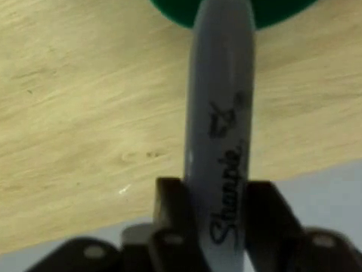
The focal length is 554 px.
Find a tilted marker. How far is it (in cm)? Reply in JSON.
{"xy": [220, 110], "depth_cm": 15.6}
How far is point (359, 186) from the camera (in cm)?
75.2
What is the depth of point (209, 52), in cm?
15.8
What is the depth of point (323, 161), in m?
0.46
